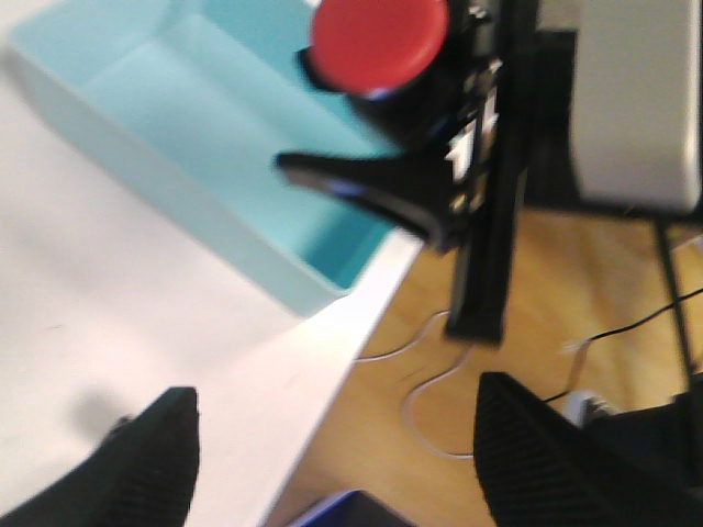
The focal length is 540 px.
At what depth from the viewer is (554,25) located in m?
0.197

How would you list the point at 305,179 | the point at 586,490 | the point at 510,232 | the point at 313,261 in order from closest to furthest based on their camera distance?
the point at 586,490, the point at 510,232, the point at 305,179, the point at 313,261

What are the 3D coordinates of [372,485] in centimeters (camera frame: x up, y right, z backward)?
(-56.8, 4.9, -126.6)

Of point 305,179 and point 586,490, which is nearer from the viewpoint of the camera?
point 586,490

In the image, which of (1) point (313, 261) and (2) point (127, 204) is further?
(1) point (313, 261)

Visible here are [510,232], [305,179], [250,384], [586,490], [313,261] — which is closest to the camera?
[586,490]

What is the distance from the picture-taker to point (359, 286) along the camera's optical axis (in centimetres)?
52.2

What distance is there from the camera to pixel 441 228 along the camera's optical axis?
0.648 ft

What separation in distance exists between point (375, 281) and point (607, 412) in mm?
256

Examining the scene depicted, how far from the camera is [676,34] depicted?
0.395ft

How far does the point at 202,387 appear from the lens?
1.429 ft

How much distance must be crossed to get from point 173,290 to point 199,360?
6.3 centimetres

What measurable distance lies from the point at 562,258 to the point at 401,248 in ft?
4.135

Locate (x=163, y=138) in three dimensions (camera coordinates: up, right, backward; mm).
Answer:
(94, -172, -497)

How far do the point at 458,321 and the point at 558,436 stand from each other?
0.289ft

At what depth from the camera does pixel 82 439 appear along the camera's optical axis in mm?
392

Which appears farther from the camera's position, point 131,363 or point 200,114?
point 200,114

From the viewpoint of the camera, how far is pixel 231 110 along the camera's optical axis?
535 millimetres

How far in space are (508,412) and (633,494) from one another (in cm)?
3.0

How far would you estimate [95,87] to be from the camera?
19.29 inches

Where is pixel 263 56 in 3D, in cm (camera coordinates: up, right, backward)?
(19.4, -9.3, -57.1)

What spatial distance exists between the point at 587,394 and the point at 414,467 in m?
0.845

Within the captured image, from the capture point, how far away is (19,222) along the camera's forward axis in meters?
0.430
